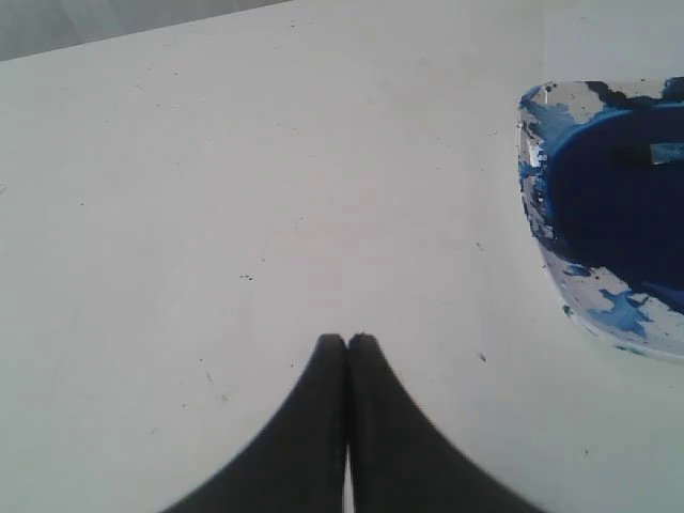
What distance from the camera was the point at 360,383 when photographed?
9.3cm

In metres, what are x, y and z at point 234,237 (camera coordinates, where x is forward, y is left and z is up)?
(0.342, 0.068, -0.003)

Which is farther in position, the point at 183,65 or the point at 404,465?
the point at 183,65

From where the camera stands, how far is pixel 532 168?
1.086ft

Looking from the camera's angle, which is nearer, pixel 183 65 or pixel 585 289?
pixel 585 289

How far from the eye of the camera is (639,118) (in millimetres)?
365

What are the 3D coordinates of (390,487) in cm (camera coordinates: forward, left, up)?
(6.3, -0.6, -3.1)

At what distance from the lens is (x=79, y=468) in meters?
0.25

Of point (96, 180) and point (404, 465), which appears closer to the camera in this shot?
point (404, 465)

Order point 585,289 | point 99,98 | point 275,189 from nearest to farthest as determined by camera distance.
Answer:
point 585,289, point 275,189, point 99,98

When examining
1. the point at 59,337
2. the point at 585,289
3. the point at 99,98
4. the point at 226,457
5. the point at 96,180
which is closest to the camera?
the point at 226,457

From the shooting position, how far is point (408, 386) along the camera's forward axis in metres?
0.25

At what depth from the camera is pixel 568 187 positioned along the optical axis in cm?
32.4

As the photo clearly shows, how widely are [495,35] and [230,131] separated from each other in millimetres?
262

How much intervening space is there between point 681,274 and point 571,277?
0.05 metres

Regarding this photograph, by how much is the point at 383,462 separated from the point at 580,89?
1.251ft

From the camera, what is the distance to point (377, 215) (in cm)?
33.6

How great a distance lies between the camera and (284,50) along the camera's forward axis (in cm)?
55.6

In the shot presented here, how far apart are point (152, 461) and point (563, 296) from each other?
21.2 centimetres

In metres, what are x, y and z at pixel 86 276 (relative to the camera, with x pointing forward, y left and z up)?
(0.339, 0.162, -0.028)

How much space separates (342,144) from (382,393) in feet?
1.07

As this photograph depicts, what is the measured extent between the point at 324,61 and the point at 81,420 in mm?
382

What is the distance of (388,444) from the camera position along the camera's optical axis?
0.245 feet
